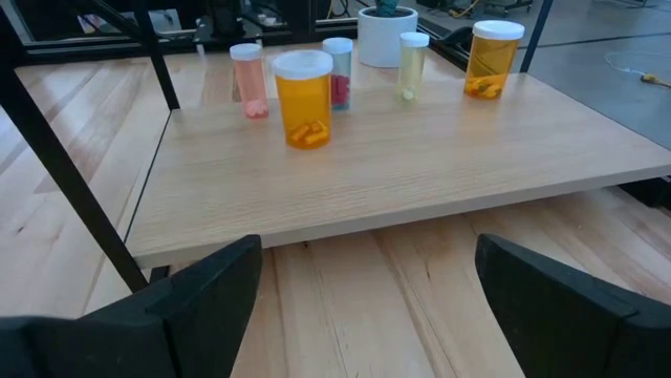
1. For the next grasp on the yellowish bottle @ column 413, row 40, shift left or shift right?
right
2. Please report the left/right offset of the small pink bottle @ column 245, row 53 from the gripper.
0.093 m left
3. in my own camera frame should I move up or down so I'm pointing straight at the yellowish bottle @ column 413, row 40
up
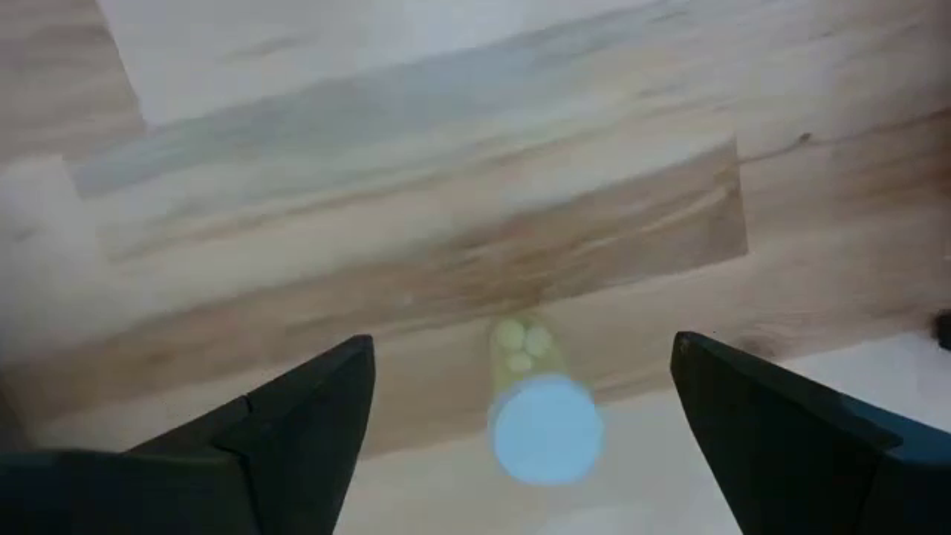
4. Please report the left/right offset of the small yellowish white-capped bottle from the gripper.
0.005 m right
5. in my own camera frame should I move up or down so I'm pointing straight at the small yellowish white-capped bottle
down
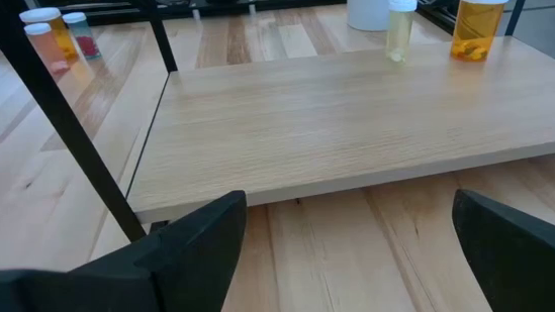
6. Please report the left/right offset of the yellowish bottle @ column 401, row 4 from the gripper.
0.070 m right
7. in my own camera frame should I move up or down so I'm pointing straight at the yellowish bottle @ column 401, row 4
up
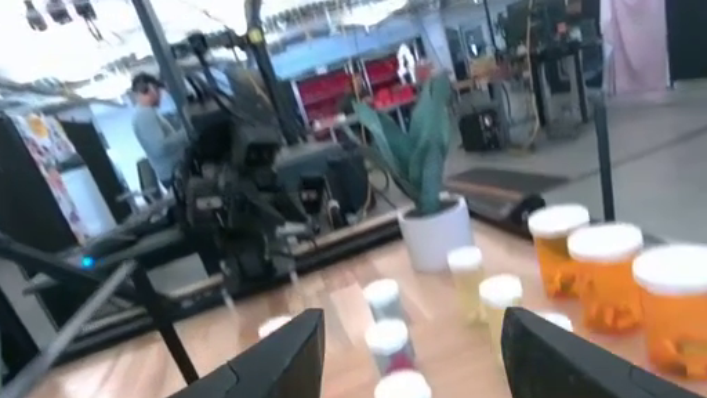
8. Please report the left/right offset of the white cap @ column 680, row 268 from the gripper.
0.161 m right
